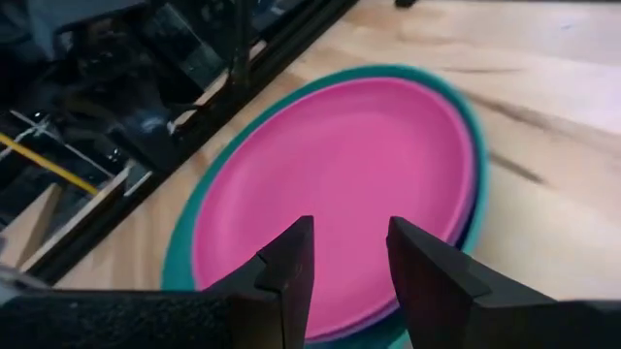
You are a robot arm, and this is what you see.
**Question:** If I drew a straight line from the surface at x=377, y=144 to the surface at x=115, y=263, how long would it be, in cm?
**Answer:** 36.7 cm.

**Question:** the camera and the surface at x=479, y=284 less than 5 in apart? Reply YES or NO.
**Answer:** YES.

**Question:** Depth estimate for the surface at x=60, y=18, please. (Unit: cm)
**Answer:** 16.2 cm.

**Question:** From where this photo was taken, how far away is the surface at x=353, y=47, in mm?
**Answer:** 385 mm.

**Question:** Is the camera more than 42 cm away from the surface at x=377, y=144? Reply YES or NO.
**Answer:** NO.

